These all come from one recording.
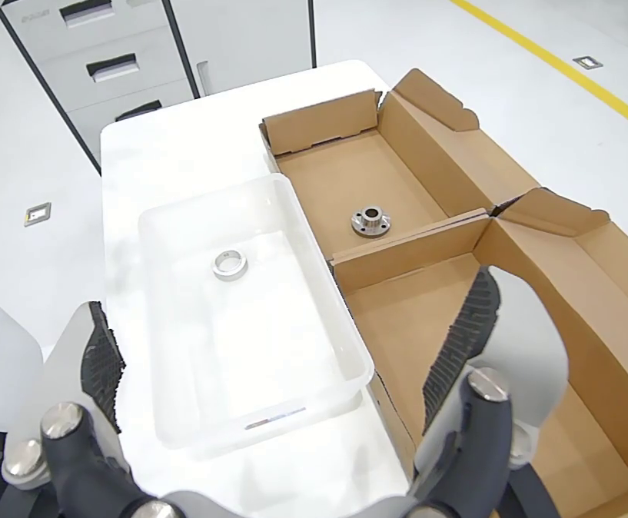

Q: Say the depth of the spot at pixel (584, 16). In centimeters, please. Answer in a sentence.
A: The distance from the camera to the spot at pixel (584, 16) is 241 centimetres.
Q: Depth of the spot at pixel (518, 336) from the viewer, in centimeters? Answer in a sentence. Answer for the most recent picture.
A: The distance between the lens and the spot at pixel (518, 336) is 8 centimetres.
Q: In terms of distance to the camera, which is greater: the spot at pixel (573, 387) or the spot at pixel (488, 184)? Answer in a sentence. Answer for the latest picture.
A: Looking at the spot at pixel (573, 387) and the spot at pixel (488, 184), the one further back is the spot at pixel (488, 184).
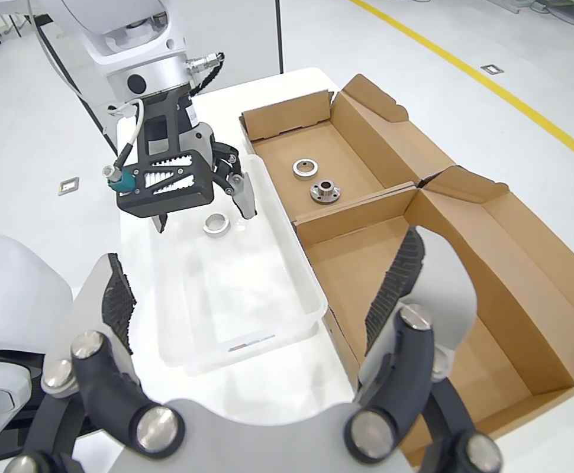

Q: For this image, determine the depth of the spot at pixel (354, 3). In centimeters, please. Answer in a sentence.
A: As far as I can tell, the spot at pixel (354, 3) is 288 centimetres from the camera.
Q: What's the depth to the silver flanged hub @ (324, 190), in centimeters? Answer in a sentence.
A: The camera's distance to the silver flanged hub @ (324, 190) comes out to 53 centimetres.
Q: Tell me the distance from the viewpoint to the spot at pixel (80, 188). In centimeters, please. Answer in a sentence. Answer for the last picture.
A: In camera coordinates, the spot at pixel (80, 188) has a depth of 148 centimetres.
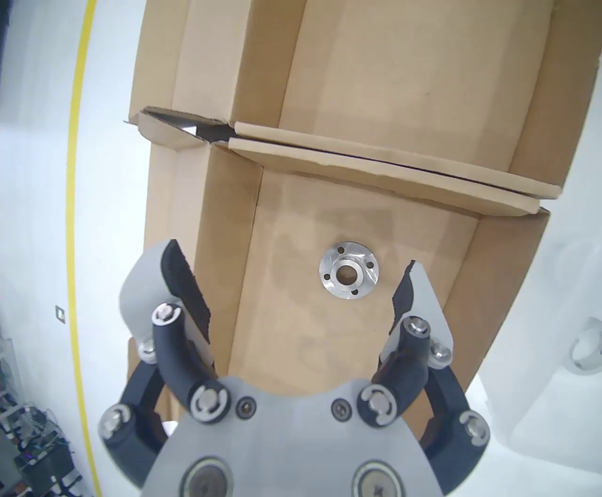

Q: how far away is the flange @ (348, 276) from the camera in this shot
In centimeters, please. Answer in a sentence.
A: As far as I can tell, the flange @ (348, 276) is 21 centimetres from the camera.
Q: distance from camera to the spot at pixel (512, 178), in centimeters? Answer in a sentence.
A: The camera is separated from the spot at pixel (512, 178) by 12 centimetres.
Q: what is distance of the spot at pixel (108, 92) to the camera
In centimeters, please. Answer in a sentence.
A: The spot at pixel (108, 92) is at a depth of 111 centimetres.
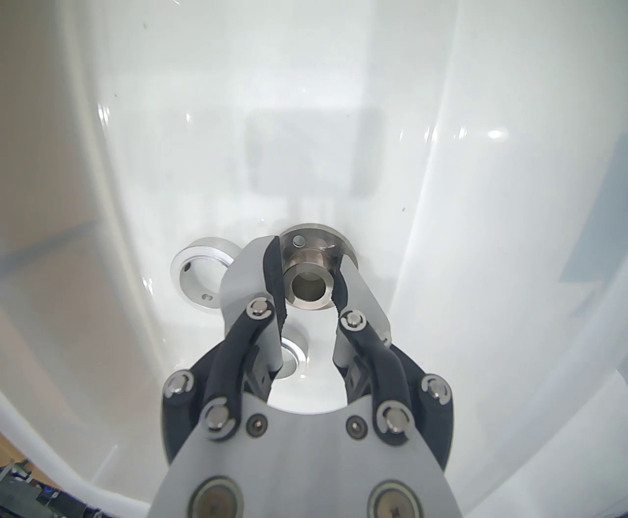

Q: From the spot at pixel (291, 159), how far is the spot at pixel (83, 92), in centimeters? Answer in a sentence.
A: A straight line from the spot at pixel (291, 159) to the spot at pixel (83, 92) would be 11 centimetres long.
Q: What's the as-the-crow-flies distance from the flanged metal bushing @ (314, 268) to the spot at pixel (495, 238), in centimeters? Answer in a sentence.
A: Going straight from the flanged metal bushing @ (314, 268) to the spot at pixel (495, 238) covers 10 centimetres.
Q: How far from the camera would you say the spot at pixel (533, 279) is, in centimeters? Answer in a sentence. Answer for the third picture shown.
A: The z-distance from the camera to the spot at pixel (533, 279) is 17 centimetres.
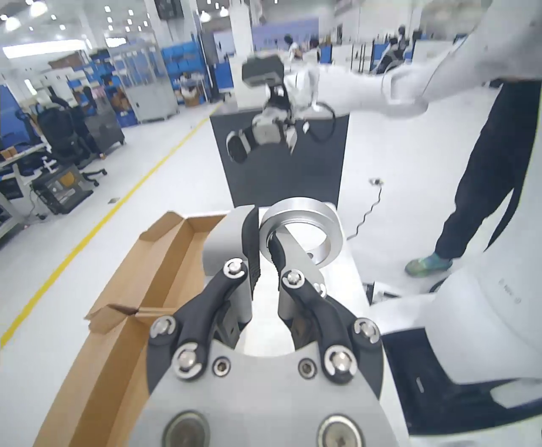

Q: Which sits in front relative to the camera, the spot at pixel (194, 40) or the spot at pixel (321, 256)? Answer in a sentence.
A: In the depth comparison of the spot at pixel (194, 40) and the spot at pixel (321, 256), the closer one is the spot at pixel (321, 256).
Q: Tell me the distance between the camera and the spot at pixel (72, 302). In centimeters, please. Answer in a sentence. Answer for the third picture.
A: The spot at pixel (72, 302) lies at roughly 152 centimetres from the camera.
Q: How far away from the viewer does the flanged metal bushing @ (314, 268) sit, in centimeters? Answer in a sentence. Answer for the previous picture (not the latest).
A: The flanged metal bushing @ (314, 268) lies at roughly 12 centimetres from the camera.
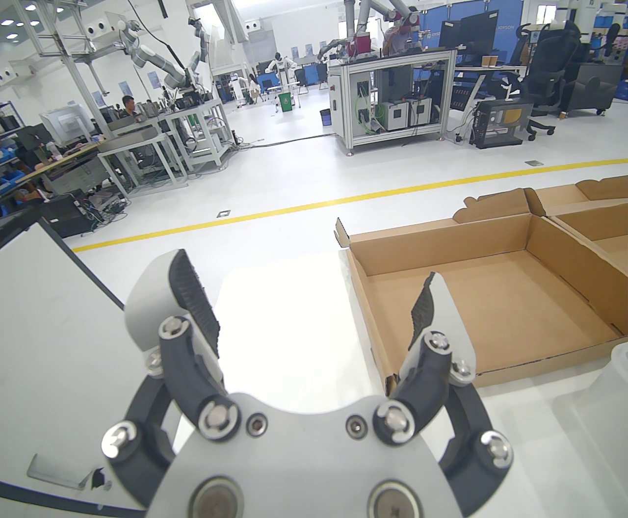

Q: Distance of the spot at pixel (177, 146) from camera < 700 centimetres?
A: yes
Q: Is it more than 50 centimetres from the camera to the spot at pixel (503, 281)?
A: no
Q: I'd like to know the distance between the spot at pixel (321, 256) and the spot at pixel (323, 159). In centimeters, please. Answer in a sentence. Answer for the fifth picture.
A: The estimated distance from the spot at pixel (323, 159) to the spot at pixel (321, 256) is 120 centimetres.
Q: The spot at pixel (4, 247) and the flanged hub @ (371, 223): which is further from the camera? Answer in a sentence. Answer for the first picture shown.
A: Between the flanged hub @ (371, 223) and the spot at pixel (4, 247), the one that lies farther from the camera is the spot at pixel (4, 247).
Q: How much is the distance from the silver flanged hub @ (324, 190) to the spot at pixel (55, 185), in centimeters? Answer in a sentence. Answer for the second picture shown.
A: From the silver flanged hub @ (324, 190) to the spot at pixel (55, 185) it is 170 centimetres.
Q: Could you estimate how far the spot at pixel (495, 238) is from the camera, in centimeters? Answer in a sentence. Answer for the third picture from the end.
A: Seen from the camera, the spot at pixel (495, 238) lies at a depth of 13 centimetres.
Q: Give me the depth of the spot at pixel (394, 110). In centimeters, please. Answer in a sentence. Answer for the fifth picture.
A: The distance between the lens and the spot at pixel (394, 110) is 50 centimetres.
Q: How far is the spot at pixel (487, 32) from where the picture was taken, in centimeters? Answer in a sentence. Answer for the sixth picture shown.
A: In camera coordinates, the spot at pixel (487, 32) has a depth of 202 centimetres.
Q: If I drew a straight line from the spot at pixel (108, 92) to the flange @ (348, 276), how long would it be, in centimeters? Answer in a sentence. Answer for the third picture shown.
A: The direct distance between the spot at pixel (108, 92) and the flange @ (348, 276) works out to 163 centimetres.
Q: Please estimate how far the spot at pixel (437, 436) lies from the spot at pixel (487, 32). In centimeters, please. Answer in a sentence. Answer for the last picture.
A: Measured point to point, the spot at pixel (437, 436) and the spot at pixel (487, 32) are 343 centimetres apart.
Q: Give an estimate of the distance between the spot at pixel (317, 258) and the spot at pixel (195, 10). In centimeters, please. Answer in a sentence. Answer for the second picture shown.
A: Measured point to point, the spot at pixel (317, 258) and the spot at pixel (195, 10) are 91 centimetres apart.
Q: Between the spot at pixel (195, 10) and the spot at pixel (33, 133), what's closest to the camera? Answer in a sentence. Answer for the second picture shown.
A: Comparing the spot at pixel (195, 10) with the spot at pixel (33, 133), the nearer to the camera is the spot at pixel (195, 10).
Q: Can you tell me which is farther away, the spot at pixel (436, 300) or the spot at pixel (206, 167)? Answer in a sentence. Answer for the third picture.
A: Measured from the camera, the farther of the spot at pixel (436, 300) and the spot at pixel (206, 167) is the spot at pixel (206, 167).
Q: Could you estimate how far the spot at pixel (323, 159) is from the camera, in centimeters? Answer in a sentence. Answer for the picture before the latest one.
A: The spot at pixel (323, 159) lies at roughly 121 centimetres from the camera.
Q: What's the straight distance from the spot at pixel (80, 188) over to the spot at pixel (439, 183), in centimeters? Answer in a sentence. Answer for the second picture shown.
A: From the spot at pixel (80, 188) to the spot at pixel (439, 183) it is 171 centimetres.
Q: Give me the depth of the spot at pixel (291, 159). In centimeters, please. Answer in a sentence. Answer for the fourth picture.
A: Measured from the camera, the spot at pixel (291, 159) is 12 centimetres away.
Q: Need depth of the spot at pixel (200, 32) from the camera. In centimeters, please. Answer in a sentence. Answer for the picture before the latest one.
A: Looking through the camera, the spot at pixel (200, 32) is about 522 centimetres away.
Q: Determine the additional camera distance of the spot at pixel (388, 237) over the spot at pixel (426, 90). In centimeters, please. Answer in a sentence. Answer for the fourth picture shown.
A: The depth of the spot at pixel (388, 237) exceeds that of the spot at pixel (426, 90) by 3 centimetres.
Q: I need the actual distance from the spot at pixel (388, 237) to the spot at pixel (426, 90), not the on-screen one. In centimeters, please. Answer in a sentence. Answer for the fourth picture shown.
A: Taking depth into account, the spot at pixel (388, 237) and the spot at pixel (426, 90) are 7 centimetres apart.
